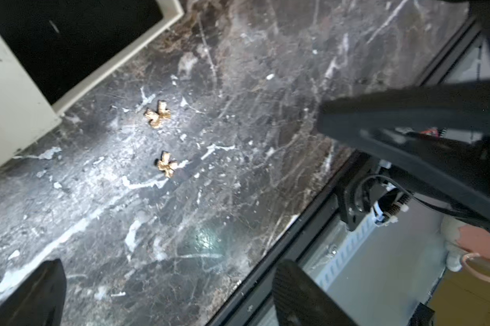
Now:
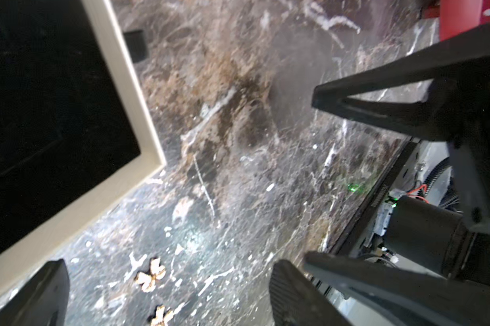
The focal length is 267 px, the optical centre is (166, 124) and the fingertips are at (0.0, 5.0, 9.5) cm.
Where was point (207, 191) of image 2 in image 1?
[210, 55]
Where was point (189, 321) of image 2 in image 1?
[192, 182]
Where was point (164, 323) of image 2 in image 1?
[170, 169]
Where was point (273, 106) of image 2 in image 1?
out of view
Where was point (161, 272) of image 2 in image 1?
[167, 115]
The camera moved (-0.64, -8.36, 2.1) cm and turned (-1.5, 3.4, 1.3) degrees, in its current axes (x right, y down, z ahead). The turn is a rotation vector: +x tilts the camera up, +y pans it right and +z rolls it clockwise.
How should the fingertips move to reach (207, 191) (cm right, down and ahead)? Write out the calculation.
In image 1: (210, 55)
Lens distortion: small
Corrected for the turn = (210, 55) rotated by (1.5, -3.4, -1.3) degrees = (192, 47)
Shift in y = 47 − 191 = -144 px
Pixels from centre = 47 − 124 = -77 px
Depth = (focal length × move down − pixels from centre × move ahead) / shift = (267 × (-8.36) − (-77) × 2.1) / (-144) = (-2232.12 − (-161.7)) / (-144) = -2070.42 / (-144) = 14.4 cm
Right of the camera ≈ 2.2 cm
Down from the camera ≈ 3.4 cm
Offset = (right, down, depth) − fingertips = (2.2, 3.4, 14.4) − (0.0, 5.0, 9.5) = (2.2, -1.6, 4.9) cm
Between the fingers? no
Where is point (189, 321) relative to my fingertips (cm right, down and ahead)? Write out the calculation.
In image 1: (192, 182)
Lens distortion: small
Corrected for the turn = (192, 182) rotated by (1.5, -3.4, -1.3) degrees = (177, 174)
Shift in y = 174 − 321 = -147 px
Pixels from centre = 174 − 124 = 50 px
Depth = (focal length × move down − pixels from centre × move ahead) / shift = (267 × (-8.36) − 50 × 2.1) / (-147) = (-2232.12 − 105) / (-147) = -2337.12 / (-147) = 15.9 cm
Right of the camera ≈ 1.3 cm
Down from the camera ≈ 11.0 cm
Offset = (right, down, depth) − fingertips = (1.3, 11.0, 15.9) − (0.0, 5.0, 9.5) = (1.3, 6.0, 6.4) cm
Between the fingers? no
